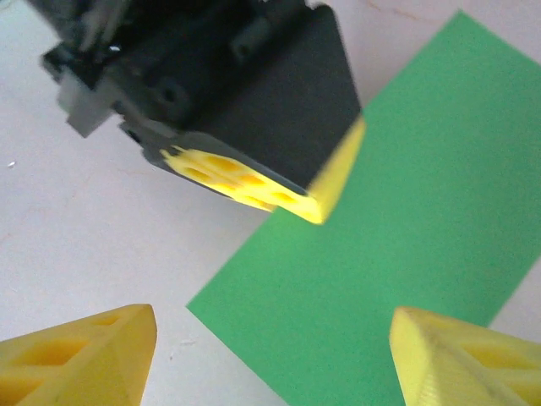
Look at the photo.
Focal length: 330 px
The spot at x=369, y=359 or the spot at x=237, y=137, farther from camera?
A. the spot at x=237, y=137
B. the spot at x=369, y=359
B
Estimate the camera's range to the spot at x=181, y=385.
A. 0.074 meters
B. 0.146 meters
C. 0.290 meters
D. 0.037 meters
B
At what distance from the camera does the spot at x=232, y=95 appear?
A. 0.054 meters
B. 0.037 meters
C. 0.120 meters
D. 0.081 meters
D
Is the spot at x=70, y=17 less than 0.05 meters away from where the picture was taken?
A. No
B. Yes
A
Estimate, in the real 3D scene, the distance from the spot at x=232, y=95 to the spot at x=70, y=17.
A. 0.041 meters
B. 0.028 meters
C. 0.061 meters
A
